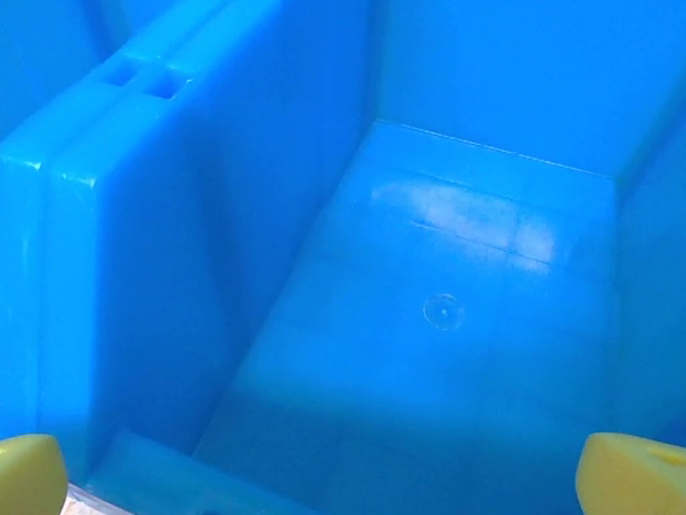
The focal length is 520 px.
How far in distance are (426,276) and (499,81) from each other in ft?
0.33

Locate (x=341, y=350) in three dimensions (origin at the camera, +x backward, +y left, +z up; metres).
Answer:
(-0.189, 0.001, -0.034)

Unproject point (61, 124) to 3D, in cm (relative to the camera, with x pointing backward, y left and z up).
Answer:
(-9.4, 5.2, 2.5)

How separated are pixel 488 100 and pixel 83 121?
205 millimetres

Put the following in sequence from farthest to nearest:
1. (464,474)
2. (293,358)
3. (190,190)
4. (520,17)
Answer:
(520,17), (293,358), (464,474), (190,190)

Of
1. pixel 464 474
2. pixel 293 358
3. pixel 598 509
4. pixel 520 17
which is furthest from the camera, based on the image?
pixel 520 17

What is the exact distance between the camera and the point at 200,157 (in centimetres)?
11.6

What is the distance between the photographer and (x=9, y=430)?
10.8 cm

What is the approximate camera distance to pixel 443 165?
0.857ft

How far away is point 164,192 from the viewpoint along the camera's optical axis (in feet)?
0.35

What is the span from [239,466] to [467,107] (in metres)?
0.20

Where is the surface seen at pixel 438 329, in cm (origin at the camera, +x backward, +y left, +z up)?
(-19.8, -3.5, -2.7)

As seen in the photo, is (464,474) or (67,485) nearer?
(67,485)

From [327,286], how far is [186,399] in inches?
3.08

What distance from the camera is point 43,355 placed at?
3.93 inches

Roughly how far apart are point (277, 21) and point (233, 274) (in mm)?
71

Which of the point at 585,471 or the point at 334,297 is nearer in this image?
the point at 585,471

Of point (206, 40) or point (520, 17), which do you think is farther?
point (520, 17)

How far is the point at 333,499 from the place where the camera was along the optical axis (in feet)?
0.51

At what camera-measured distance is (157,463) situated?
0.359ft

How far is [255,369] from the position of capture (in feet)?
0.59

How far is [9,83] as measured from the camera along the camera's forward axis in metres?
0.24

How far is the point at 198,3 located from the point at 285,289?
108mm
